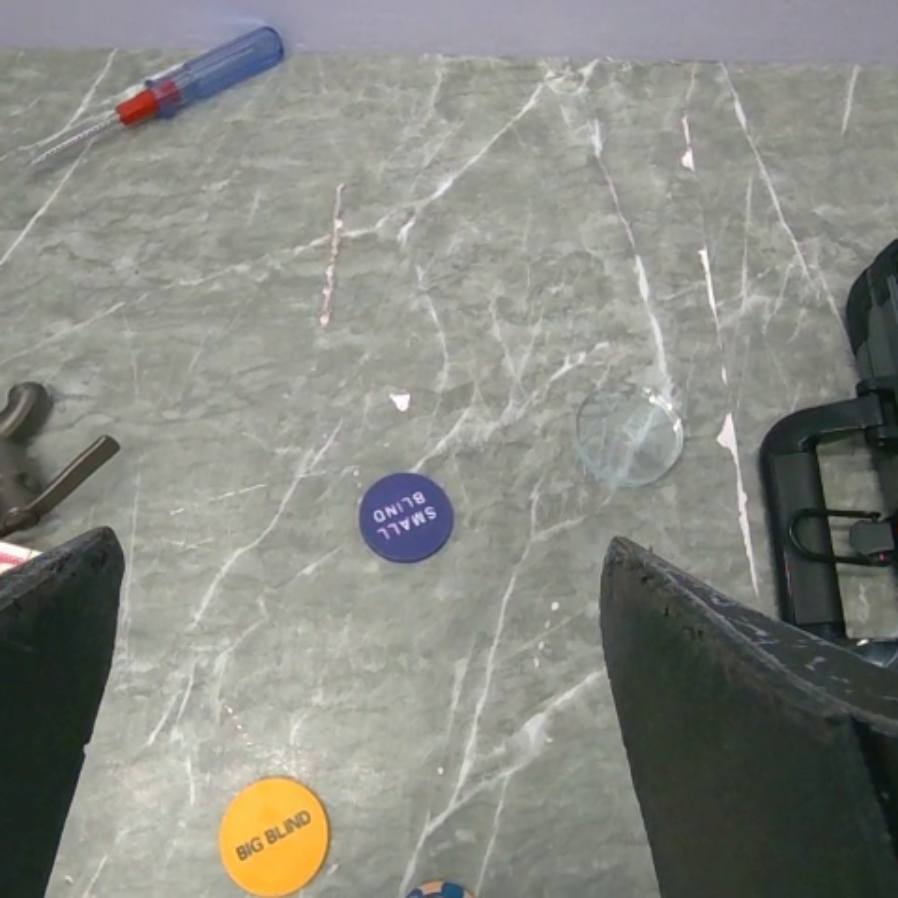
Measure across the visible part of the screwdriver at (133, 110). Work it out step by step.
Real span ≈ 17.9 cm
Edge pixels: (36, 157), (280, 40)
Span in the image = sqrt((280 - 36)^2 + (157 - 40)^2) = 271 px
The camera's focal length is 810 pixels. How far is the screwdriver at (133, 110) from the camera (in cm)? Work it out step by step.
Depth = focal length * real span / span in the image = 810 * 17.9 / 271 = 53.5 cm
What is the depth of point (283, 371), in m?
0.453
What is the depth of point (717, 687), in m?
0.095
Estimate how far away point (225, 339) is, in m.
0.462
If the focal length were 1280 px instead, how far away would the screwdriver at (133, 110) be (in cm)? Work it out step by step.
Depth = focal length * real span / span in the image = 1280 * 17.9 / 271 = 84.5 cm
